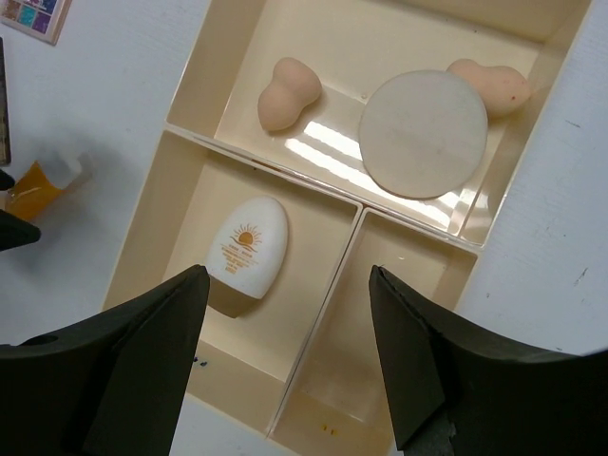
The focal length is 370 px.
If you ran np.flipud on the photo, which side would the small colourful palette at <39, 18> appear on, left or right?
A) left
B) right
A

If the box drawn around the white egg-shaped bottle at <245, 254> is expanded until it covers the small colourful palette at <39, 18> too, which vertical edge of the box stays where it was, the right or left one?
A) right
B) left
A

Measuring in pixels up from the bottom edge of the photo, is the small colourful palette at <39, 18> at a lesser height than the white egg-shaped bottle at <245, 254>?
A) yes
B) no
B

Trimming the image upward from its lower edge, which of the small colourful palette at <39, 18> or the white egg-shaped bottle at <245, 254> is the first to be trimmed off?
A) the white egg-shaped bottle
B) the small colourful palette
A

